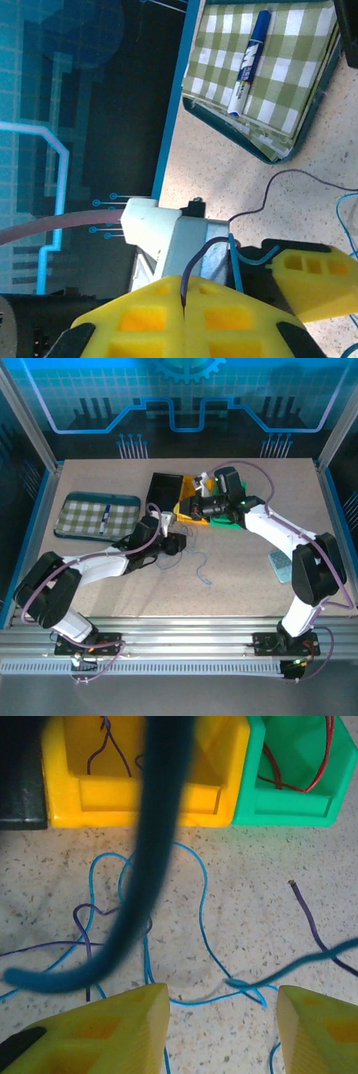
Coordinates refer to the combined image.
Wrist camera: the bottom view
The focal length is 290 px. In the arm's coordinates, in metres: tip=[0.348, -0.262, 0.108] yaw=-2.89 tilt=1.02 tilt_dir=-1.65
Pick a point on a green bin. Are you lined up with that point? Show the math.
Green bin: pixel (293, 809)
Where the gripper would land, going straight down: (146, 1017)
Offset right in the picture ≈ 0.093 m
Offset up in the picture ≈ 0.162 m
Picture right, in the arm's axes = (cos(yaw), sin(yaw)) = (cos(-2.89), sin(-2.89)) = (-0.969, -0.249)
Picture up, in the arm's axes = (-sin(yaw), cos(yaw)) = (0.249, -0.969)
Move = offset right · picture right + offset up · picture up = 0.093 · (-0.969, -0.249) + 0.162 · (0.249, -0.969) = (-0.050, -0.180) m
New position = tip + move = (0.348, -0.262) + (-0.050, -0.180) = (0.298, -0.442) m
Length of the move = √((-0.050)² + (-0.180)²) = 0.187 m
Lined up (within 0.02 m)? 0.187 ≥ 0.02, so no
